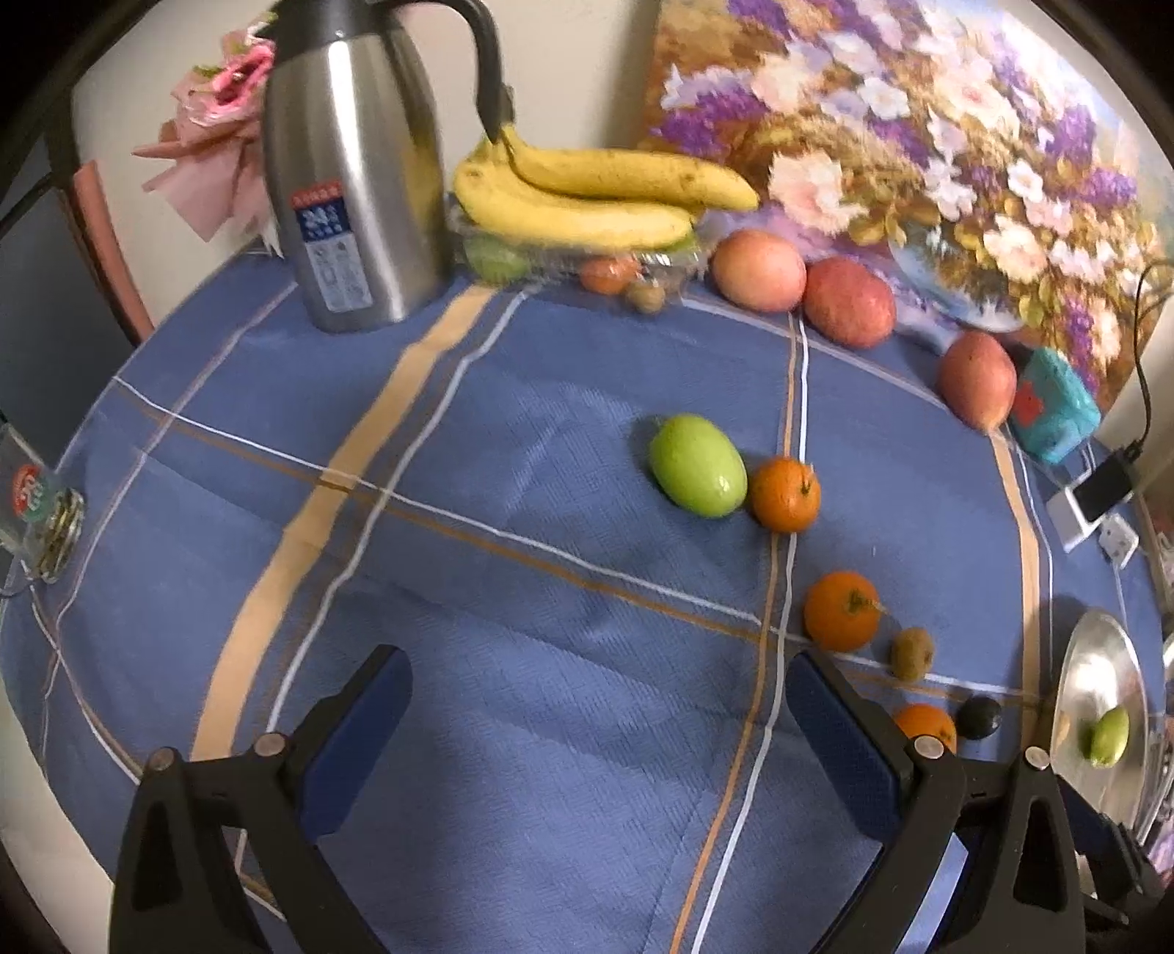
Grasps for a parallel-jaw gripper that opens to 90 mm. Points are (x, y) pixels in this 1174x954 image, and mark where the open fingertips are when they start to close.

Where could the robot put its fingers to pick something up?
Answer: [[745, 456], [817, 554]]

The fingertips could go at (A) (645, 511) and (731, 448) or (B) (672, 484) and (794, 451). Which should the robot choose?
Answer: A

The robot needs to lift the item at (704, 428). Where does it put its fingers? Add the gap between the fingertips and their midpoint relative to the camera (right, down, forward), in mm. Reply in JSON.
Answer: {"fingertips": [[608, 482], [740, 440]], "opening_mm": 77, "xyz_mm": [42, -28, 219]}

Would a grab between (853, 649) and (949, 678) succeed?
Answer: No

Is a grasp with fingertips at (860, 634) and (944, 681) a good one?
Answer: No

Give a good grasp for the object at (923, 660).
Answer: [[892, 613], [916, 702]]

